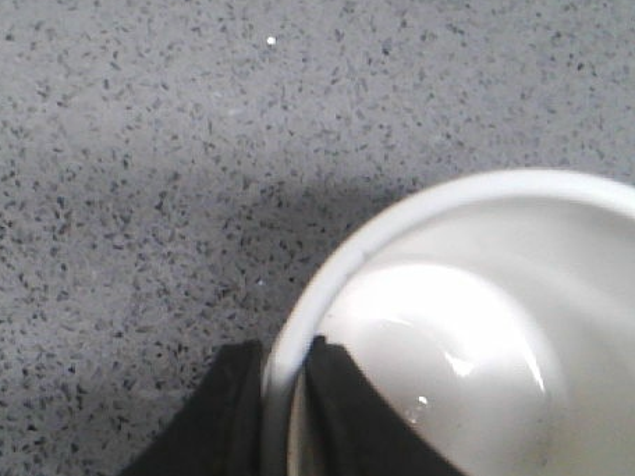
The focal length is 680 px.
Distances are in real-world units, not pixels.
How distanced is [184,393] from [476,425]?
0.261ft

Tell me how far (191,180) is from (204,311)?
0.04 meters

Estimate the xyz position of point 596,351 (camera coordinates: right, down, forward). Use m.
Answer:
(0.066, 0.027, 0.167)

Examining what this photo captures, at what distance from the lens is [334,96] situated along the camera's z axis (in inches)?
8.29

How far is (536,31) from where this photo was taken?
224 mm

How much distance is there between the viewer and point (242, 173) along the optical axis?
202 mm

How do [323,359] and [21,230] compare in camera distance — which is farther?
[21,230]

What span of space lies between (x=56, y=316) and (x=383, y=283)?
9.1 cm

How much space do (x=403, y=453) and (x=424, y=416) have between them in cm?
10.8

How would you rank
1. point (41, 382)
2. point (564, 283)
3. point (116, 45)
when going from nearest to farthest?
point (564, 283)
point (41, 382)
point (116, 45)

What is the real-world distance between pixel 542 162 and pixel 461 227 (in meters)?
0.07

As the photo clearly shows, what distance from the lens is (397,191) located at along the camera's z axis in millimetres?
207

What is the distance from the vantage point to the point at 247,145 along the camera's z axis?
0.669 feet

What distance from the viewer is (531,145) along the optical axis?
21.6 cm

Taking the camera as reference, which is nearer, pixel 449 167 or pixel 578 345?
pixel 578 345

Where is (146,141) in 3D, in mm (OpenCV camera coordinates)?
(-51, -29, 200)

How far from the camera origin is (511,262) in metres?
0.17

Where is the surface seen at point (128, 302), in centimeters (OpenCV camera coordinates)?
(-5.3, 1.8, 19.0)

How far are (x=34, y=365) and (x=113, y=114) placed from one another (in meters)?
0.07

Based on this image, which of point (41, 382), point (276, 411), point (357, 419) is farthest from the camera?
point (41, 382)

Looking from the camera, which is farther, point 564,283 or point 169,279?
point 169,279

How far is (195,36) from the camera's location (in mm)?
209

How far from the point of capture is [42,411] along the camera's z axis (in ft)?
0.60
